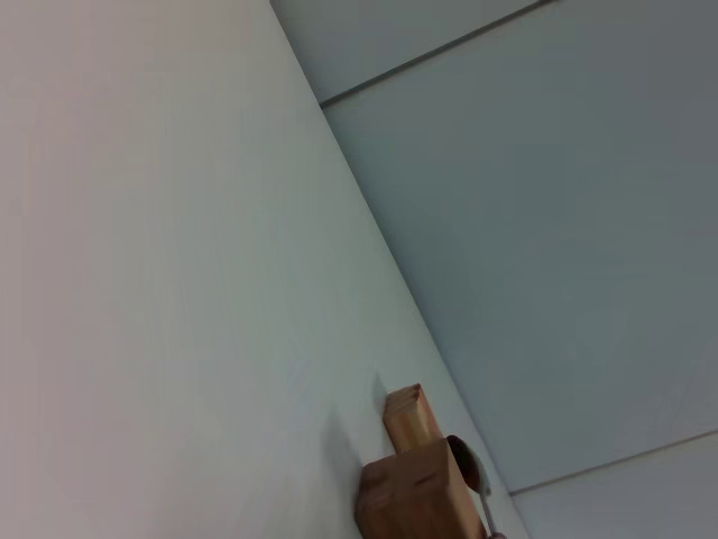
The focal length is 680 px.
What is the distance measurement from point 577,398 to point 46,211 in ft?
1.718

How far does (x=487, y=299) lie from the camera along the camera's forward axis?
0.516m

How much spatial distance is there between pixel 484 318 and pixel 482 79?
0.183 meters

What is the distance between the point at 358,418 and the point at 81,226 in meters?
0.139

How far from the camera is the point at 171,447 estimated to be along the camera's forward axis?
11.8cm

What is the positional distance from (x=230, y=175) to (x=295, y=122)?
137 millimetres

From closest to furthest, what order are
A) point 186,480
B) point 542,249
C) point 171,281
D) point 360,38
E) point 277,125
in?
point 186,480 → point 171,281 → point 277,125 → point 360,38 → point 542,249

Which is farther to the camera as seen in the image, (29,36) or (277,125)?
(277,125)

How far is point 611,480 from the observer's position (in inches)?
24.20

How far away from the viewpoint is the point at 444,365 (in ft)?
1.775

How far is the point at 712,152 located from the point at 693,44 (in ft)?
0.246

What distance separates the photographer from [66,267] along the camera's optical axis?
11.0 centimetres

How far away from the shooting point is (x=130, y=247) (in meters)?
0.132

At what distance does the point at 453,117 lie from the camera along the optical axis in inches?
17.53

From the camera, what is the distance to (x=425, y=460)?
0.201 m

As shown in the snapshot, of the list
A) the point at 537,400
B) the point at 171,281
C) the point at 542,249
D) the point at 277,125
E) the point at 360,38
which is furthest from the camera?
the point at 537,400

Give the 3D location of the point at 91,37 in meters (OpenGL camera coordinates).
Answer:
(-0.057, 0.051, -0.151)

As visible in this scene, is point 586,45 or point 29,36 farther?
point 586,45

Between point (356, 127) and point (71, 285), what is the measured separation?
35.6 centimetres

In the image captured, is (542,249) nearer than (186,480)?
No

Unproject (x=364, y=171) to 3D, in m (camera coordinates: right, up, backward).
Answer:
(0.009, 0.069, -0.464)

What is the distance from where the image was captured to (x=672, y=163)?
46.1cm

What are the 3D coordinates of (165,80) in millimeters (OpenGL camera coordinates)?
(-50, 52, -184)
